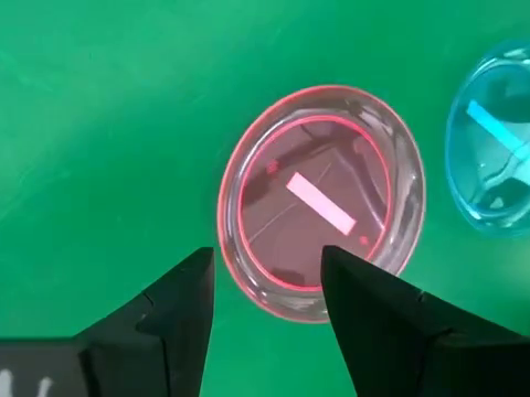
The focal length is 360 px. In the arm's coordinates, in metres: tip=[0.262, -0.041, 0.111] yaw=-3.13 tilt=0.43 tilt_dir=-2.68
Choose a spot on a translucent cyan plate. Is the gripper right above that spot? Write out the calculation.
Translucent cyan plate: at (512, 131)
Spot straight below the gripper: (176, 205)
Error right in the image ≈ 0.285 m
Error up in the image ≈ 0.045 m
Image right, in the arm's axes = (cos(yaw), sin(yaw)) = (cos(-3.13), sin(-3.13)) = (-1.000, -0.012)
Image up, in the arm's axes = (-sin(yaw), cos(yaw)) = (0.012, -1.000)
Move = error right * image right + error up * image up = 0.285 * (-1.000, -0.012) + 0.045 * (0.012, -1.000) = (-0.284, -0.048) m
Target = tip + move = (0.262, -0.041) + (-0.284, -0.048) = (-0.022, -0.089) m
Distance to move = sqrt((-0.284)^2 + (-0.048)^2) = 0.288 m
Lined up (within 0.02 m)? 0.288 >= 0.02, so no
